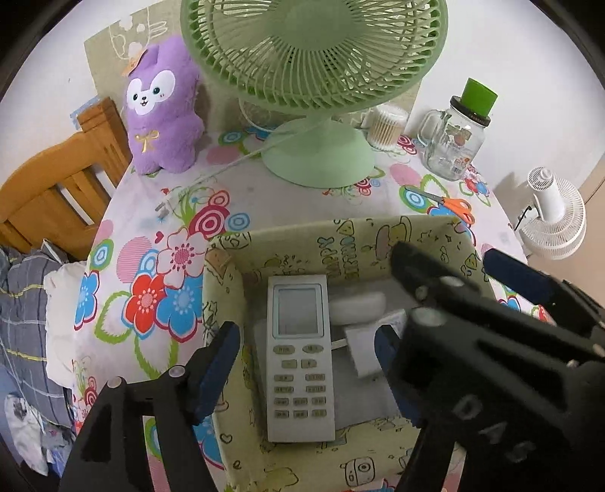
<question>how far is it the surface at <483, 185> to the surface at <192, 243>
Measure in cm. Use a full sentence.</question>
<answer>The segment joining the surface at <483, 185> and the surface at <192, 243> has a length of 51.9 centimetres.</answer>
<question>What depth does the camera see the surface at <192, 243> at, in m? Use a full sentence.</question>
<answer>From the viewpoint of this photo, the surface at <192, 243> is 0.245 metres away.</answer>
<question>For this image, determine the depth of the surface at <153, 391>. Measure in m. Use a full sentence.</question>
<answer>Along the camera's viewing axis, the surface at <153, 391> is 0.061 metres out.</answer>
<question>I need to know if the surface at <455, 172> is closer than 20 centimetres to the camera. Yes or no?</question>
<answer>No</answer>
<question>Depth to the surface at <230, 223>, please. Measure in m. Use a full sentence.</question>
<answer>The surface at <230, 223> appears at a camera distance of 0.260 metres.</answer>
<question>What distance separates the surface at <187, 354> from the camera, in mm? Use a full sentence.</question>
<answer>Relative to the camera, the surface at <187, 354> sits at a depth of 190 millimetres.</answer>
